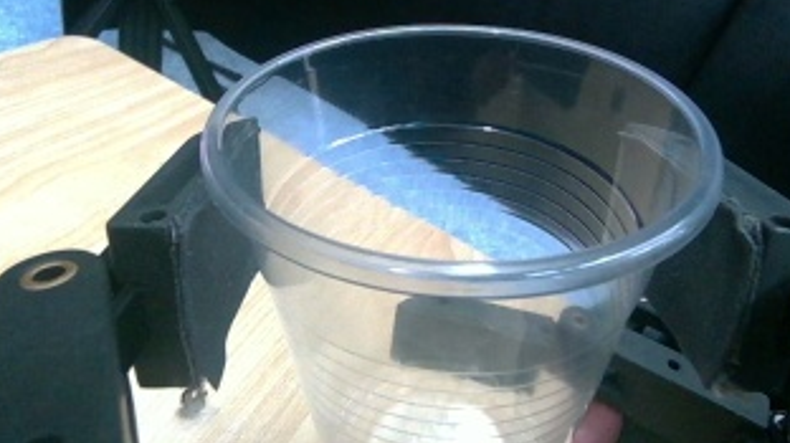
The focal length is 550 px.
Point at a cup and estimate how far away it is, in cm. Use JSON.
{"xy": [464, 173], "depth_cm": 13.5}
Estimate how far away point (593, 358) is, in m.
0.07
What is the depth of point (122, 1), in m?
1.32
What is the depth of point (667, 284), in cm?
8.9
